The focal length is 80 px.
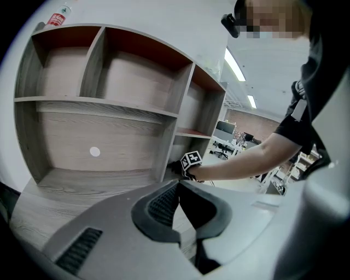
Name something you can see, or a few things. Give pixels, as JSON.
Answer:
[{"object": "red-labelled bottle", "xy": [56, 19]}]

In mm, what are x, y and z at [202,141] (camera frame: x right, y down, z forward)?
(165, 12, 507)

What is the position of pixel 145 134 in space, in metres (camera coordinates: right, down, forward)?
(-0.149, -0.025, 0.387)

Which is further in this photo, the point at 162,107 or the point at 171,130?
the point at 162,107

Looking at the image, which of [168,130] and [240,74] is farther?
[240,74]

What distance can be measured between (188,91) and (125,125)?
36.4 cm

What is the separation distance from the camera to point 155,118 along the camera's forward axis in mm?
374

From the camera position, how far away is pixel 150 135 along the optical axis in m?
0.40

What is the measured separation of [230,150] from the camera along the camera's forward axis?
9.490 ft

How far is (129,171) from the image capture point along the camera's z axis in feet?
1.31

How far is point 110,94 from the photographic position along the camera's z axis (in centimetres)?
24.7

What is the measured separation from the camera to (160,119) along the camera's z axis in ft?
1.28

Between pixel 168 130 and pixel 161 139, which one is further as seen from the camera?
pixel 161 139

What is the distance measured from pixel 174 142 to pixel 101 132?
37.4 cm

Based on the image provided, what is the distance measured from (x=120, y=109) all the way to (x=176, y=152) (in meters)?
0.39

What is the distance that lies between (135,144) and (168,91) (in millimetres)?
303

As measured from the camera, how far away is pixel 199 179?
357 mm

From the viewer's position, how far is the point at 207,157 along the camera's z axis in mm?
2693
